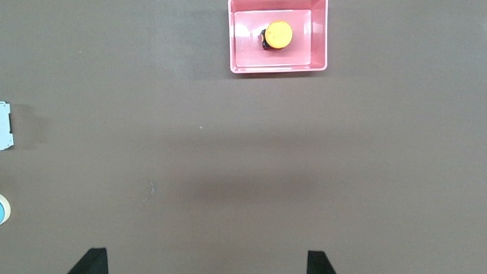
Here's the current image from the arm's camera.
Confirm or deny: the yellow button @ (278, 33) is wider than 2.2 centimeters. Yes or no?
Yes.
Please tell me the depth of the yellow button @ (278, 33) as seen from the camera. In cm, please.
The yellow button @ (278, 33) sits about 48 centimeters away.
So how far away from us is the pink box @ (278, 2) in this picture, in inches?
About 20 inches from the camera.
